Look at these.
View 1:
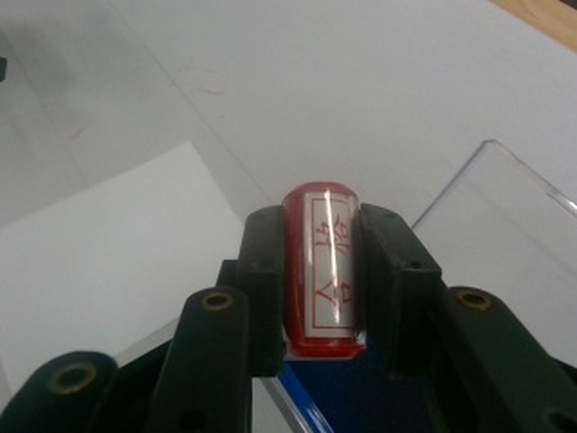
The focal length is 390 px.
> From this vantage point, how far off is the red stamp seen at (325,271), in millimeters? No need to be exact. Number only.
88
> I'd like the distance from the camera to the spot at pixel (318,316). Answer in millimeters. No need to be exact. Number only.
85
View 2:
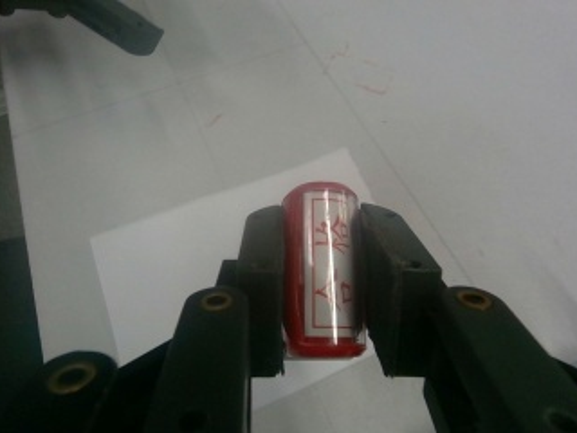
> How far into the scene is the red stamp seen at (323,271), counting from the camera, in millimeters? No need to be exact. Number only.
88
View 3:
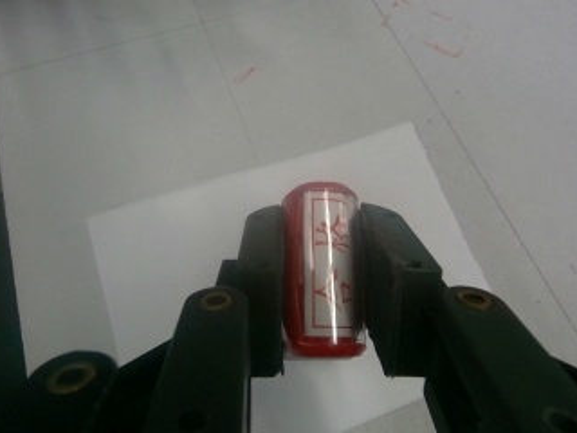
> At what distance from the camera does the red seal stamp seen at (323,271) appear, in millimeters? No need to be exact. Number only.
88
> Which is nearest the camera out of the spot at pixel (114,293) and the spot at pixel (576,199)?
spot at pixel (114,293)
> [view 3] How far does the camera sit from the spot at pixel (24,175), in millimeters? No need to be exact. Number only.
166
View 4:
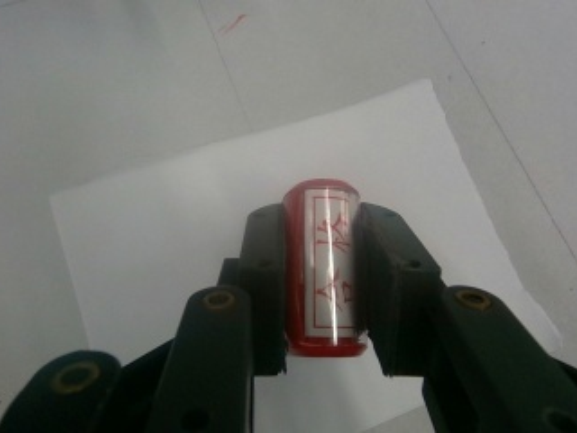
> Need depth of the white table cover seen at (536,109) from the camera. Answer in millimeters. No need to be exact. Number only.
156
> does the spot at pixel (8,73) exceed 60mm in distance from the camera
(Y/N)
Y
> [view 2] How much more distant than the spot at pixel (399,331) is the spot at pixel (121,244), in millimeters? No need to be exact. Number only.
127
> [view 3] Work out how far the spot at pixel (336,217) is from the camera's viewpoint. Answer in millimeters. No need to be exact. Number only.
93
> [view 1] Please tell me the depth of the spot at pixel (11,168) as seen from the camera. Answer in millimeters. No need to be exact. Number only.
258
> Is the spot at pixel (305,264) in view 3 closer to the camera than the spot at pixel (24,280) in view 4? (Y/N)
Y
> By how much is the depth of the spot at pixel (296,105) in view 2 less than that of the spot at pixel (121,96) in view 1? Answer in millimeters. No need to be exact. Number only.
50
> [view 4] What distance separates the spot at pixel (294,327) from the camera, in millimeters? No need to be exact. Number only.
85
